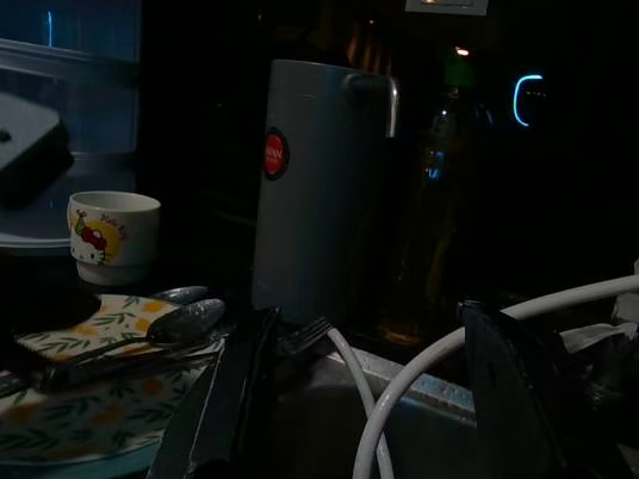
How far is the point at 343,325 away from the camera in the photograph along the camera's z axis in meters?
0.496

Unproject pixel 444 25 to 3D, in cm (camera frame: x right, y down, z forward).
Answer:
(12.7, -21.7, 48.8)

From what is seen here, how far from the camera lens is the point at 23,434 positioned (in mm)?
261

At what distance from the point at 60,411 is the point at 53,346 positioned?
76 mm

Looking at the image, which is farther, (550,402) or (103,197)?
(103,197)

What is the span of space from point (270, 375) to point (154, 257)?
46.0 centimetres

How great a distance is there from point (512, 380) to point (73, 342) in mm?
349

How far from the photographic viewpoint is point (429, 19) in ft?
1.614

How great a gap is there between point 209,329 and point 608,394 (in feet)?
1.184

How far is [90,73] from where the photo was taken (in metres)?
0.526

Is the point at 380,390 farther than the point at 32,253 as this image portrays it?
No

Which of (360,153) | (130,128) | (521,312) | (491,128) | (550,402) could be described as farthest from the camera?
(130,128)

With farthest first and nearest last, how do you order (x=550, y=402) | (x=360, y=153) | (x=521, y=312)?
(x=360, y=153) > (x=521, y=312) > (x=550, y=402)

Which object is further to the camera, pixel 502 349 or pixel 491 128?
pixel 491 128

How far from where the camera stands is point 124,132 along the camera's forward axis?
59.9cm

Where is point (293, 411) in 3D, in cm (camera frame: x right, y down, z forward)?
(-2.2, 15.3, 42.3)

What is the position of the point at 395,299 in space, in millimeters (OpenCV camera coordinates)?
(76, 60, 478)

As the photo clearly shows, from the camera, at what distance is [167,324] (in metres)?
0.387

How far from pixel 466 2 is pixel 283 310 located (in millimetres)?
350

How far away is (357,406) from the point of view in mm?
440

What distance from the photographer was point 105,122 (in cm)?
58.4

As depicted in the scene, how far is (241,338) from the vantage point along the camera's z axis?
0.089 meters
